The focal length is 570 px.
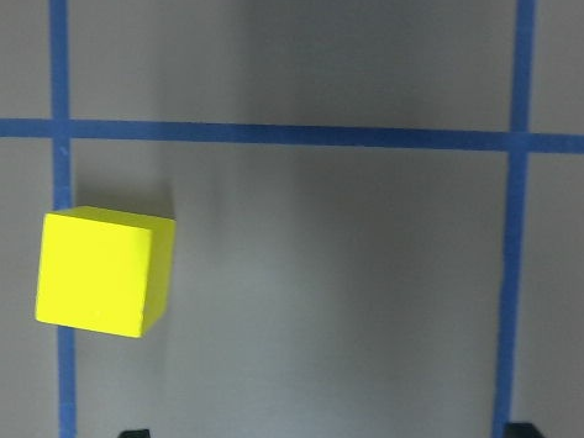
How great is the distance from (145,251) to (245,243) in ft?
0.214

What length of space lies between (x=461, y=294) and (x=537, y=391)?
0.068 meters

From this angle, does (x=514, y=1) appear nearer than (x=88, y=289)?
No

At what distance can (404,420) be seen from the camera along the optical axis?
0.311 m

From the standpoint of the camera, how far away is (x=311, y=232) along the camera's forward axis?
30.4cm

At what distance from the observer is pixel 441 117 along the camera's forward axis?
29.9 cm

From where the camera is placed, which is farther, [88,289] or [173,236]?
[173,236]

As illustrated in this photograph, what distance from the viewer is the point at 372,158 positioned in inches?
11.84

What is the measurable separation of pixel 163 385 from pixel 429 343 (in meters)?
0.147

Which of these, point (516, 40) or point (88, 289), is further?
point (516, 40)

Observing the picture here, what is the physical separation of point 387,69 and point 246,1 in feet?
0.262

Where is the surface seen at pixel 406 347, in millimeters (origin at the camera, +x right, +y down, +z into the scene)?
(62, 69, 308)

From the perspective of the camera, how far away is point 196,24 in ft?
0.972

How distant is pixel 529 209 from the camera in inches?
11.88

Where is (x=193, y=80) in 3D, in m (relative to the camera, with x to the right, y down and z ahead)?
(-0.051, -0.072, 0.299)

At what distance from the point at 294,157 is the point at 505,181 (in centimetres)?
11.0

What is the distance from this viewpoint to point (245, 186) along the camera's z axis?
0.993 feet

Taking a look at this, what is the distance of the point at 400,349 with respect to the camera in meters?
0.308

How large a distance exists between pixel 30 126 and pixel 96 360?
0.431 feet

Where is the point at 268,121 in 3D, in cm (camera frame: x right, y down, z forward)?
(-1.2, -5.1, 30.0)

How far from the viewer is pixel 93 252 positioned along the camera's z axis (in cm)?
25.4
